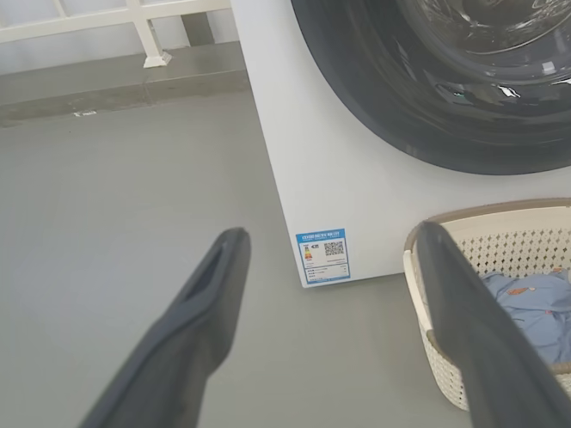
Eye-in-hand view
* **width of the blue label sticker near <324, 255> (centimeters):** 6.5
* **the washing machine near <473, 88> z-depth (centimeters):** 45.0
